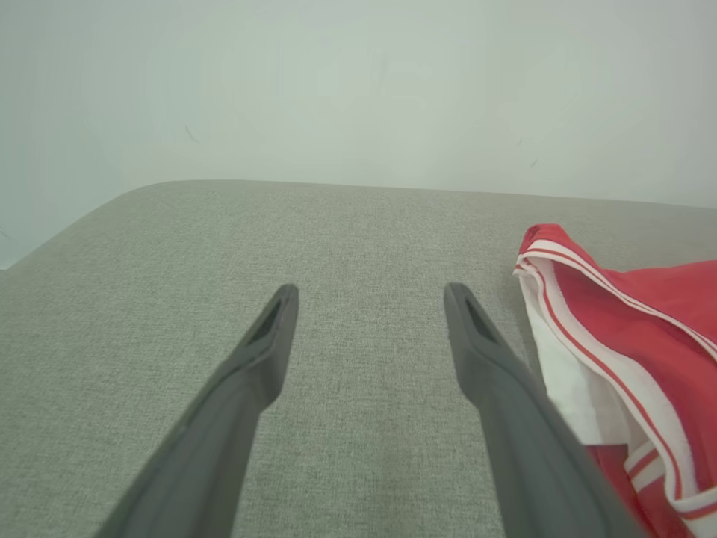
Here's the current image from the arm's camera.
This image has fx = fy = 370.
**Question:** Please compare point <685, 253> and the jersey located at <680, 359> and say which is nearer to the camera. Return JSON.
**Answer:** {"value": "jersey located at <680, 359>"}

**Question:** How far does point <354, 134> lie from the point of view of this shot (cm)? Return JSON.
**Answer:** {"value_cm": 62.5}

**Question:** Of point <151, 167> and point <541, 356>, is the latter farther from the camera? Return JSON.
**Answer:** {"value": false}

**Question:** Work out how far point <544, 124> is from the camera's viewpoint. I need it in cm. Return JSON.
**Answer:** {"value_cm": 60.1}

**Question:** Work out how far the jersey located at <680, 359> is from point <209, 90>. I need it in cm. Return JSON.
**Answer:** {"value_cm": 68.3}

